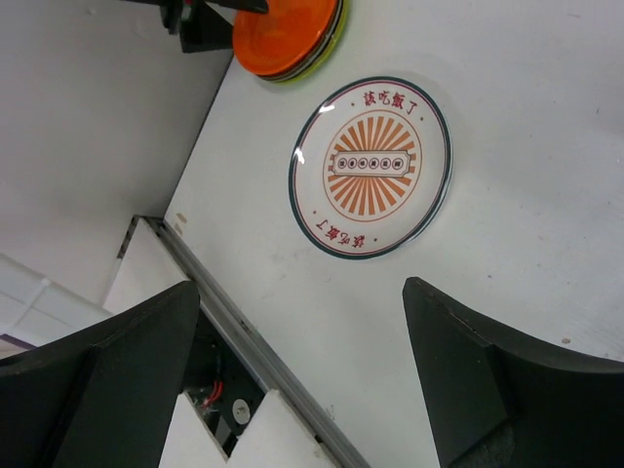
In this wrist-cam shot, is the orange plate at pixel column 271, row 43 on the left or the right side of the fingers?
left

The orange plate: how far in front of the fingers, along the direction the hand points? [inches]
about 15.3 inches

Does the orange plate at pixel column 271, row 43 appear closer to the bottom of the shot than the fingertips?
no

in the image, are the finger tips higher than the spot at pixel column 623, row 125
no

